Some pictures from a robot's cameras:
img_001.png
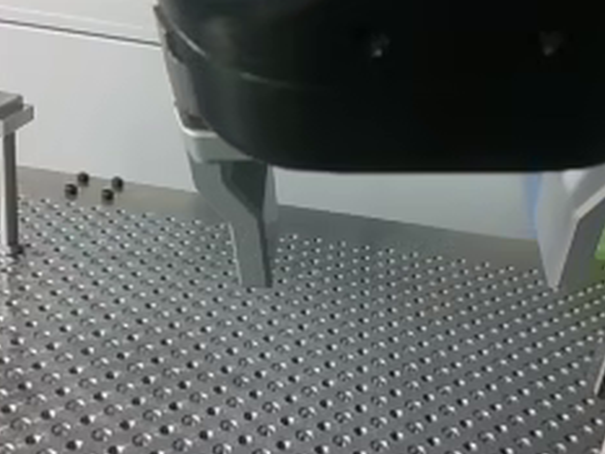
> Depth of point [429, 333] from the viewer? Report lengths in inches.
21
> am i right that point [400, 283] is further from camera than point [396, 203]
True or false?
False
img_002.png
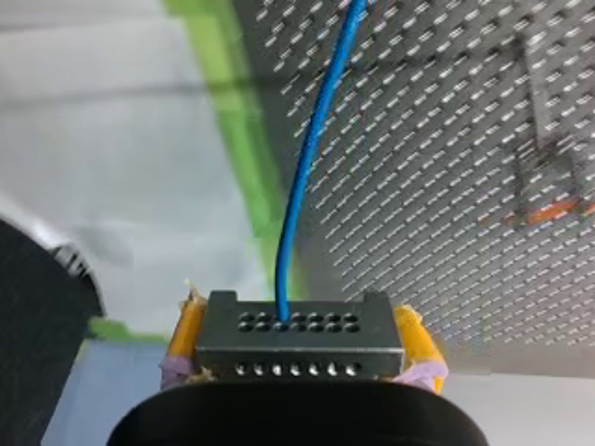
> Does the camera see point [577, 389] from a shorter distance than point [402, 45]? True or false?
False
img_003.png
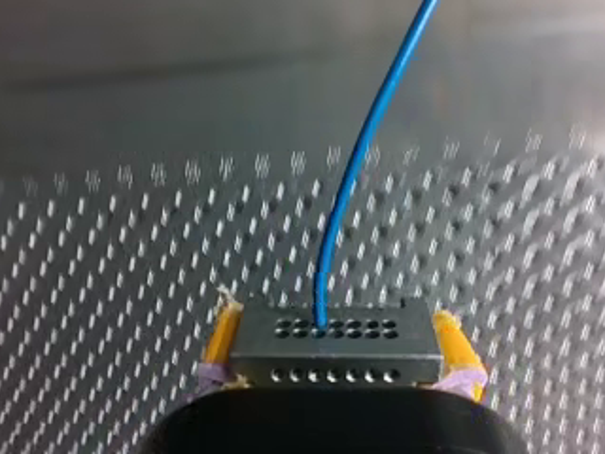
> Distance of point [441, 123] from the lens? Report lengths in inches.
11
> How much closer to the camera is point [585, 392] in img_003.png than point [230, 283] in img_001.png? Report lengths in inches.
9
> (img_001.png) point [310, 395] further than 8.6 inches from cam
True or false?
True
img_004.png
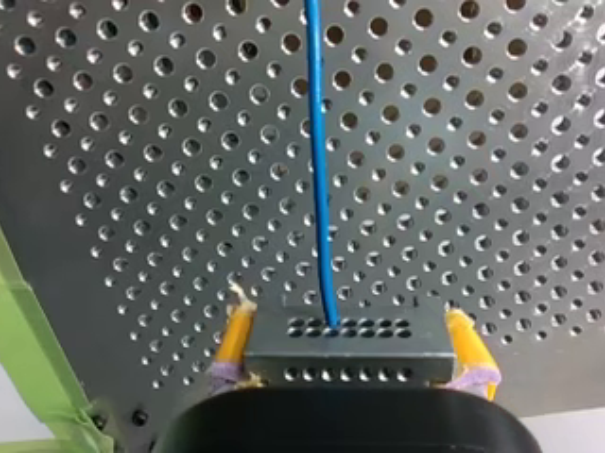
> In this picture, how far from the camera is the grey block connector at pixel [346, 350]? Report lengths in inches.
4
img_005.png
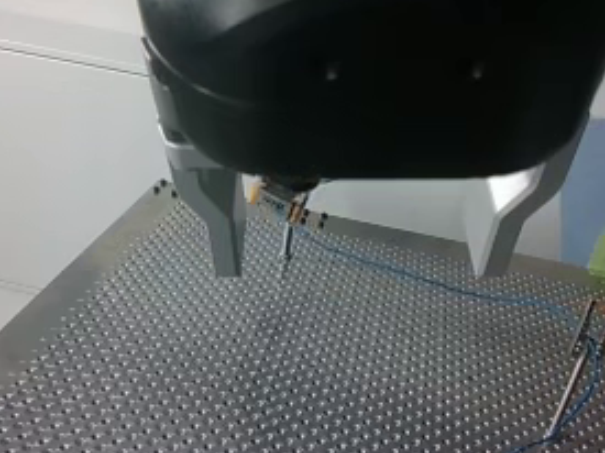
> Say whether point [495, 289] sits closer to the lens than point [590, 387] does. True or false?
False
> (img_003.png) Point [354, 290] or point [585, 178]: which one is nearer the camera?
point [585, 178]
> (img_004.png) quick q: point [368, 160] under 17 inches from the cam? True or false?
True
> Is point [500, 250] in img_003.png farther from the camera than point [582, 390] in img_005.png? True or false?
False
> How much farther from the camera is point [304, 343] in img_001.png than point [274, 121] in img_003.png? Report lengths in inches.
8
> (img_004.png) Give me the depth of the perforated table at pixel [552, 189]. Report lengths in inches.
11
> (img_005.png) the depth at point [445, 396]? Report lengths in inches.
28
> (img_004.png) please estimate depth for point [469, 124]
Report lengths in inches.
11
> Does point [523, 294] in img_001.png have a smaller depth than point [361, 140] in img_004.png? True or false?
False
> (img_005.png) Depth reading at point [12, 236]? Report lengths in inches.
72
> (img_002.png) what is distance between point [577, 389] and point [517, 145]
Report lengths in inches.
14
